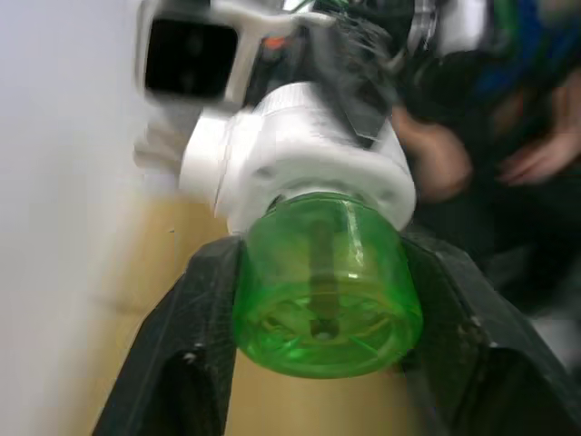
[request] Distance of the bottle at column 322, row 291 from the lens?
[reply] 2.9 in
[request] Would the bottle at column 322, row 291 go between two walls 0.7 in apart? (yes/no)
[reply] no
